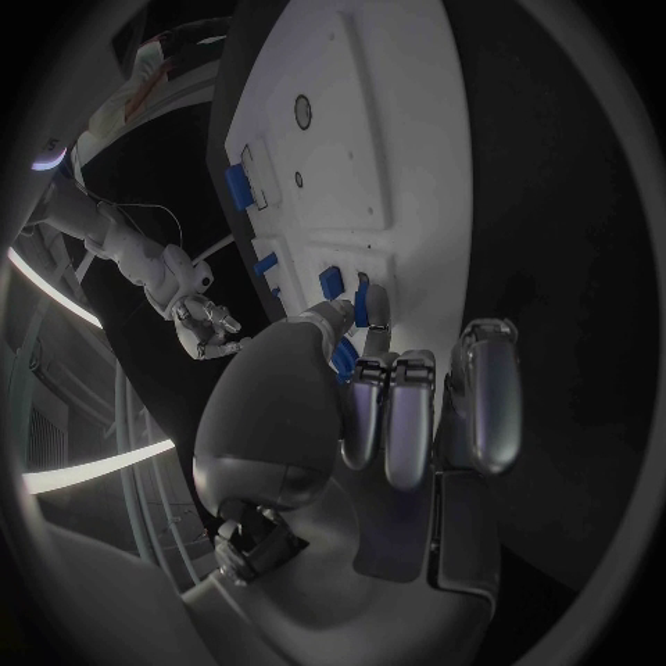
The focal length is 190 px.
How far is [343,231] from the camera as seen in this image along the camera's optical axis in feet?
0.506

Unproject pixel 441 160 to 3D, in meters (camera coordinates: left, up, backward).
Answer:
(-0.052, 0.068, -0.069)

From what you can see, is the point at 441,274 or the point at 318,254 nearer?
the point at 441,274

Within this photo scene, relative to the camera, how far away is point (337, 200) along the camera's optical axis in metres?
0.128

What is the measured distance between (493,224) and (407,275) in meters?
0.064

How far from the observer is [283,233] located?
0.826 feet

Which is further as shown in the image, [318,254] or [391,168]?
[318,254]

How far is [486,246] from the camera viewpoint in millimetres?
77

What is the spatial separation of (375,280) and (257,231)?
302 millimetres

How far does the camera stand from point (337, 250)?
0.161m

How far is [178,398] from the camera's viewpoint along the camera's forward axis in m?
1.179

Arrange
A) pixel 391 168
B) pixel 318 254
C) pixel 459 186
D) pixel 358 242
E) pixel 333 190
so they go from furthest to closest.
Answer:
pixel 318 254 > pixel 358 242 > pixel 333 190 > pixel 391 168 > pixel 459 186

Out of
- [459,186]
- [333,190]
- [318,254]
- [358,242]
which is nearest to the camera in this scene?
[459,186]

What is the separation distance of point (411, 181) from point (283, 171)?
0.502ft

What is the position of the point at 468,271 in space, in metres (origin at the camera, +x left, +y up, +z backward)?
(-0.074, 0.029, -0.089)

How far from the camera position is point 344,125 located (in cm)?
8.8

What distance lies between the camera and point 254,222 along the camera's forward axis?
33.0 centimetres

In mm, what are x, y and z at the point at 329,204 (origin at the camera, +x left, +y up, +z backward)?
(6, 83, -138)

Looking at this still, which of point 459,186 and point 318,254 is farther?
point 318,254

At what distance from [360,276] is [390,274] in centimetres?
3.2

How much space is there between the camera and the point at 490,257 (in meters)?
0.078

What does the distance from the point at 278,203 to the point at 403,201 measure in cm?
18.4

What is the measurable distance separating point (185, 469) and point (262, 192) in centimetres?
159.2
